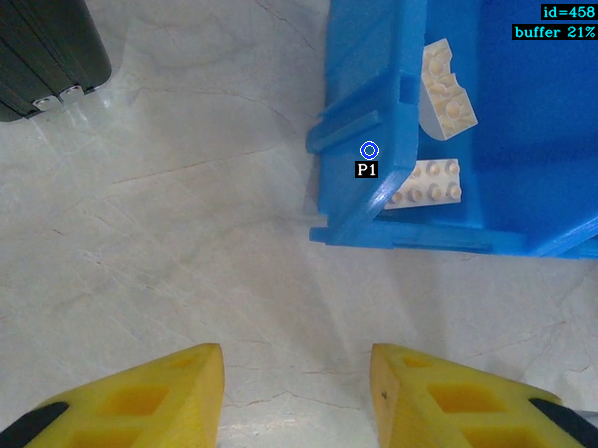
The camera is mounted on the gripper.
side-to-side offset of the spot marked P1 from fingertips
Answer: Right: 34 millimeters
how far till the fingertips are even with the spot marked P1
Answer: 97 millimeters
